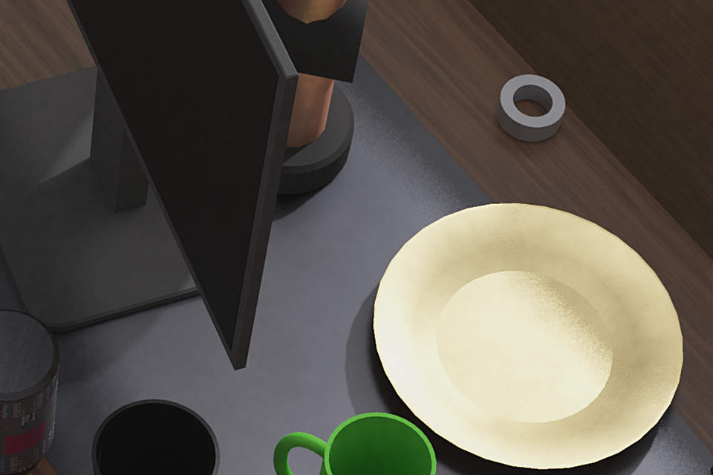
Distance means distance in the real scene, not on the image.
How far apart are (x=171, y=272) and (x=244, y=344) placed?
0.244 metres

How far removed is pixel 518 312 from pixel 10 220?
1.272ft

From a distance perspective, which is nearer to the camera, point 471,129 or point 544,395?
point 544,395

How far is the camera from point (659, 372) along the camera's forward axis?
208.2 cm

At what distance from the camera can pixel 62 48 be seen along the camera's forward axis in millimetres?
2204

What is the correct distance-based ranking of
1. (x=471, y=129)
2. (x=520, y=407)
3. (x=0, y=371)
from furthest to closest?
(x=471, y=129) → (x=520, y=407) → (x=0, y=371)

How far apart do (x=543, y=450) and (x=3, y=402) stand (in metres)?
0.401

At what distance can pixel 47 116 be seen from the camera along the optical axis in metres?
2.152

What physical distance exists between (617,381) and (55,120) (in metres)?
0.474

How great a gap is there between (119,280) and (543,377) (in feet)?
1.059

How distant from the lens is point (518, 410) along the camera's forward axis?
2.064 metres

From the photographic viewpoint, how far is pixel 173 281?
2082mm

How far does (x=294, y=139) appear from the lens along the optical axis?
2127mm

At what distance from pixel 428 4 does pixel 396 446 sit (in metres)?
0.474

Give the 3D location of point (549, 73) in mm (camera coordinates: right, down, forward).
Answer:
(184, -157, 2678)

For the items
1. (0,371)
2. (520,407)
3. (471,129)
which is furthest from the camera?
(471,129)

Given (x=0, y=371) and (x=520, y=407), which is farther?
(x=520, y=407)

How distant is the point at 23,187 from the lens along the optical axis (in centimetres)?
211.2

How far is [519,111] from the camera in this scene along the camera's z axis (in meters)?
2.203

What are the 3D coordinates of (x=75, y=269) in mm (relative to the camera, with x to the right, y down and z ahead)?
(-208, 24, 2076)

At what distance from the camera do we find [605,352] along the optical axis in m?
2.102

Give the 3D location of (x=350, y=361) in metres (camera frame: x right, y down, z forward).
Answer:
(-0.005, 0.092, 2.074)
